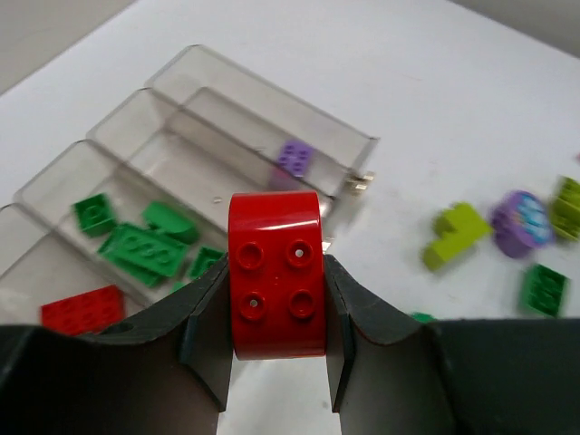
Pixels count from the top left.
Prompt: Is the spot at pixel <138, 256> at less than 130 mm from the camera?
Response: No.

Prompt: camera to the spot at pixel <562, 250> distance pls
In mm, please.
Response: 368 mm from the camera.

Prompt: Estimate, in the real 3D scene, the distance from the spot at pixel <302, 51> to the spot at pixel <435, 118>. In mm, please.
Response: roughly 193 mm

